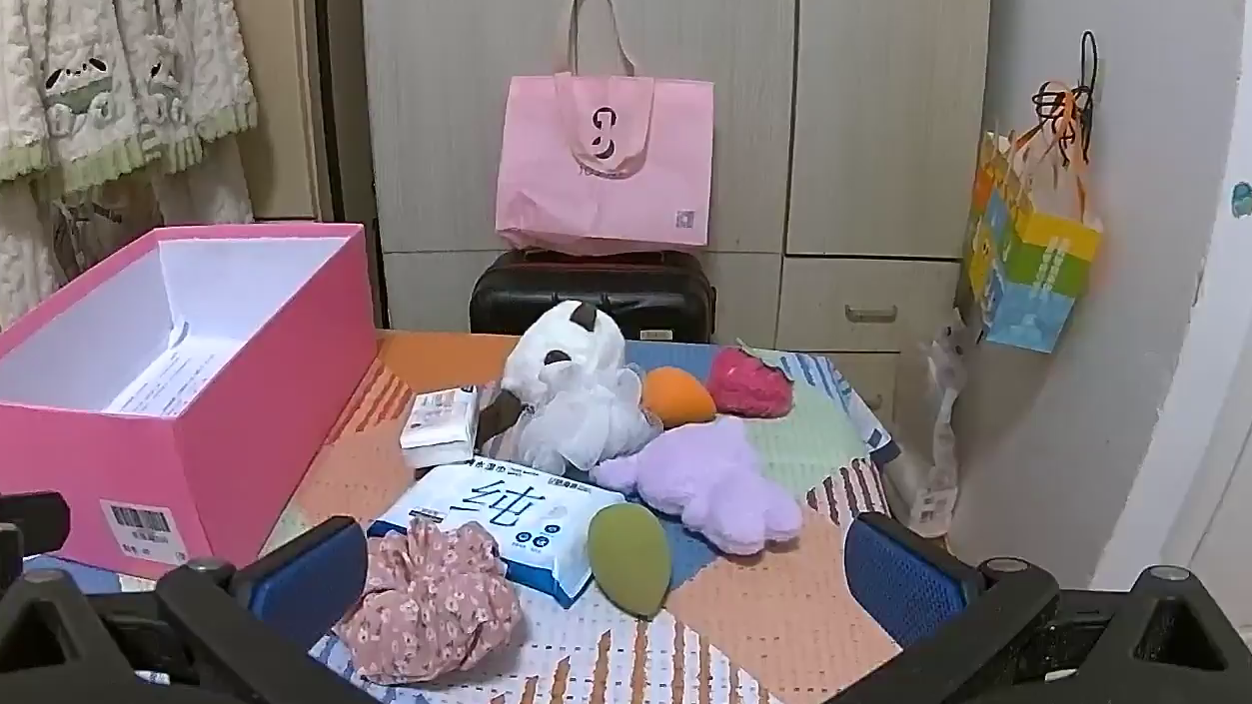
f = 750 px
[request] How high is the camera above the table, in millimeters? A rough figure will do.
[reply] 264 millimetres
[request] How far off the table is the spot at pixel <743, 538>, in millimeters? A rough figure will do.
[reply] 21 millimetres
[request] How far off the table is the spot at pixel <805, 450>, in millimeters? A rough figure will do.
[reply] 0 millimetres
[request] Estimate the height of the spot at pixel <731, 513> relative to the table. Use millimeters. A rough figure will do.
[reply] 28 millimetres
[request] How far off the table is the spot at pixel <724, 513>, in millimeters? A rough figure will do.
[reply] 28 millimetres
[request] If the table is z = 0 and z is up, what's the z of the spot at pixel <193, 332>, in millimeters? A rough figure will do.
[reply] 22 millimetres
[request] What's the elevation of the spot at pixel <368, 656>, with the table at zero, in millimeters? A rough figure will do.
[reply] 17 millimetres
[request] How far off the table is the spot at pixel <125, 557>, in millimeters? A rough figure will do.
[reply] 18 millimetres
